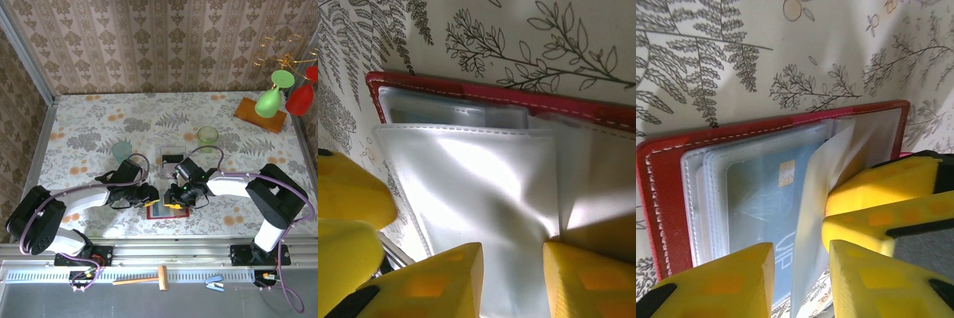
> Give me the depth of the sleeves at (475, 172).
A. 55mm
B. 88mm
B. 88mm
> gripper to the sleeves at (475, 172): go left or go right?
A. right
B. left
B. left
> Which way in the onboard image, up or down, gets the tool pointing at the sleeves at (475, 172)?
A. up
B. down
A. up
